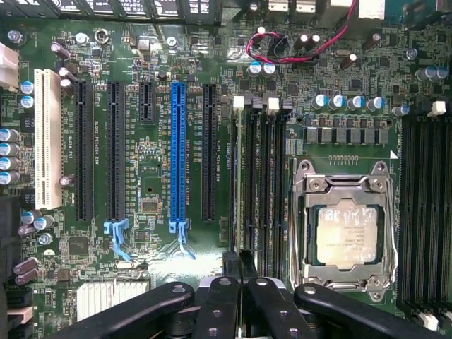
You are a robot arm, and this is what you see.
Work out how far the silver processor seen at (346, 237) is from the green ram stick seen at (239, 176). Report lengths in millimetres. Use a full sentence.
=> The vector from the silver processor seen at (346, 237) to the green ram stick seen at (239, 176) has a length of 86 millimetres.
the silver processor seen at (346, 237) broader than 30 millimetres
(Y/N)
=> Y
